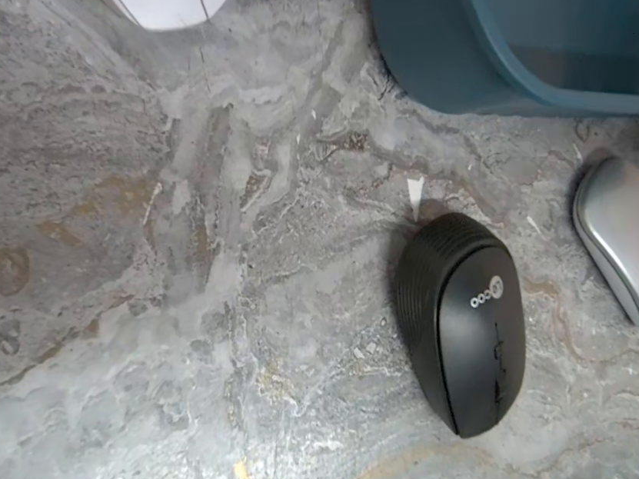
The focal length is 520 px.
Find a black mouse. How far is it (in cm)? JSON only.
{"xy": [459, 304], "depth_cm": 21.1}
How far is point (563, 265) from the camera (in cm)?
28.5
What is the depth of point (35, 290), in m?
0.163
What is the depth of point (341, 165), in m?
0.215
